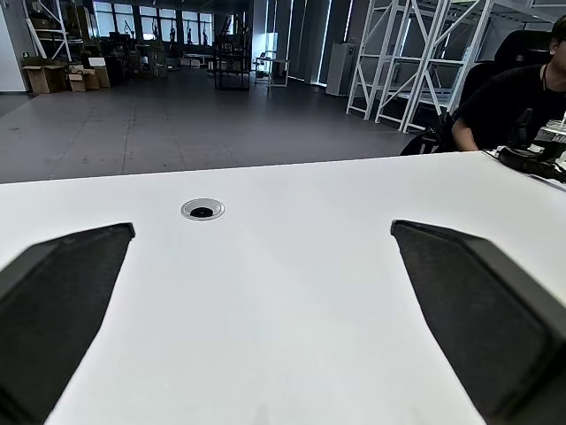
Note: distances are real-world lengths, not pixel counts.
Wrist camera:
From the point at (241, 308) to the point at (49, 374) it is 20 centimetres.
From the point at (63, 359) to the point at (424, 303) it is 10 centimetres.
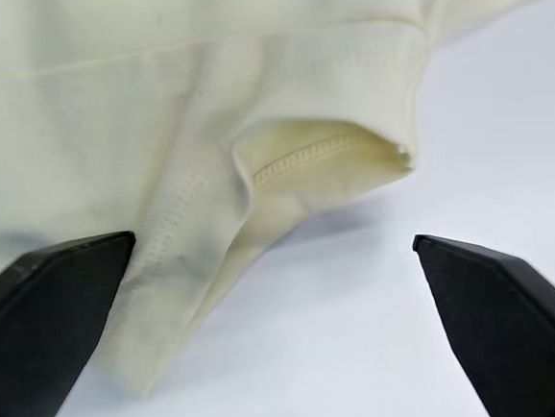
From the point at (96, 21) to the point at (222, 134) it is 6 centimetres.
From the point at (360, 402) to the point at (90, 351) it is 9 centimetres.
